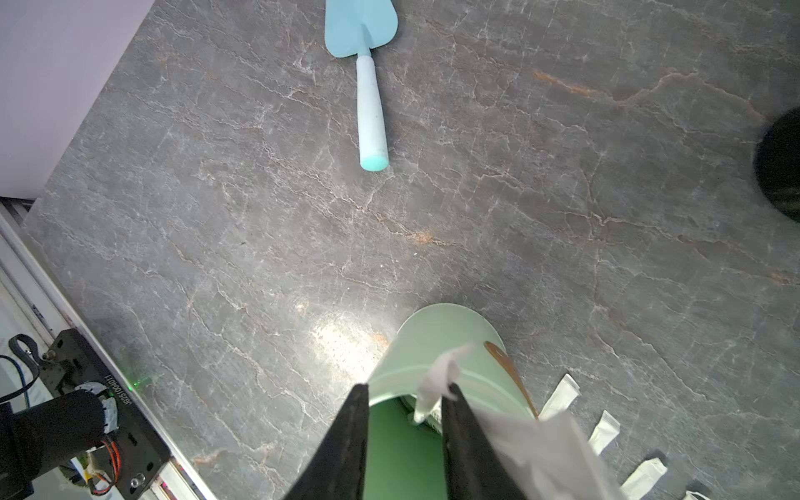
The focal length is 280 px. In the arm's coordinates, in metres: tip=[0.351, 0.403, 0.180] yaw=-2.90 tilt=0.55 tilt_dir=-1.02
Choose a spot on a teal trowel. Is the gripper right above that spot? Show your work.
Teal trowel: at (359, 21)
Where the gripper would land: (410, 383)
Error right in the image ≈ -0.072 m
Error up in the image ≈ 0.256 m
Image right, in the arm's axes = (cos(yaw), sin(yaw)) = (cos(-2.90), sin(-2.90)) = (-0.971, -0.239)
Image up, in the arm's axes = (-sin(yaw), cos(yaw)) = (0.239, -0.971)
Move = error right · image right + error up · image up = -0.072 · (-0.971, -0.239) + 0.256 · (0.239, -0.971) = (0.131, -0.231) m
New position = tip + move = (0.351, 0.403) + (0.131, -0.231) = (0.482, 0.172) m
Length of the move = √(0.131² + (-0.231)²) = 0.266 m
Lined up (within 0.02 m)? 0.266 ≥ 0.02, so no
